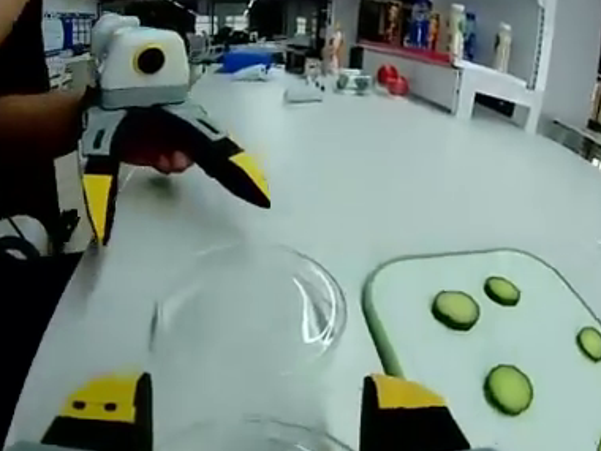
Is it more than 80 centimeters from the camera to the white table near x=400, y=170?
No

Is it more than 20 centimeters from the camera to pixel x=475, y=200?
Yes

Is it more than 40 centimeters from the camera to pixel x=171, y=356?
No

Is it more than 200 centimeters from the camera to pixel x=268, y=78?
No

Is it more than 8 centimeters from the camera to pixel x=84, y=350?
Yes

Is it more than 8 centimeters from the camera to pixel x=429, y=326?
Yes

